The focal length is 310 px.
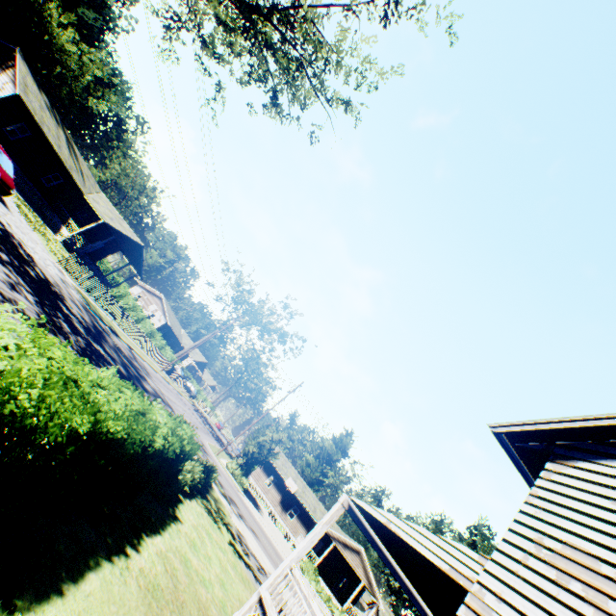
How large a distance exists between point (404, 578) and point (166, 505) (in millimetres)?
8178

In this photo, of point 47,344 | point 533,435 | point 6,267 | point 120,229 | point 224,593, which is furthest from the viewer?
point 120,229

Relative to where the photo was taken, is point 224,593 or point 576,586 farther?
point 224,593

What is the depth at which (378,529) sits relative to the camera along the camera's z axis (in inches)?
366

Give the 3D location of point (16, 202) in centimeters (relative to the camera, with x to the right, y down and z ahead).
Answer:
(-2040, -738, 2158)

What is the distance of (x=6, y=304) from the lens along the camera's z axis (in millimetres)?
2807

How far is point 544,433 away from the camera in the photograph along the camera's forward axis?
7316 mm

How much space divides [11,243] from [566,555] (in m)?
20.0

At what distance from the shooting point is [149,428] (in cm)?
518

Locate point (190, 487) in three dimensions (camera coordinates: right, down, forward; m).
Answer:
(-4.79, 7.29, 12.52)

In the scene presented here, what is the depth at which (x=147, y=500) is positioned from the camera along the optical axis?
331 inches

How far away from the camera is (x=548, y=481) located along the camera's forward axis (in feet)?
21.5

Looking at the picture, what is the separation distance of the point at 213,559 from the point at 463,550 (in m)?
8.03

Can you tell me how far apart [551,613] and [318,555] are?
45.3 m

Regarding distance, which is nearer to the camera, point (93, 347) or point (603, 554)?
point (603, 554)

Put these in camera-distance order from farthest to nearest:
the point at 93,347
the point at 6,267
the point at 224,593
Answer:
the point at 93,347 > the point at 6,267 > the point at 224,593

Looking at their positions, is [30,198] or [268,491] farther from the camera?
[268,491]

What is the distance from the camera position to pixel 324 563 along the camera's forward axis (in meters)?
40.2

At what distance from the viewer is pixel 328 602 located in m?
28.5

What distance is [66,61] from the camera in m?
45.4

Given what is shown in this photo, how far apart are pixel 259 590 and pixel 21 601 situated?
7.43 meters

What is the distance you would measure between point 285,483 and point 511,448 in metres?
42.5

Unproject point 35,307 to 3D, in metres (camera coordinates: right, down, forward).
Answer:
(-9.27, -0.02, 10.46)
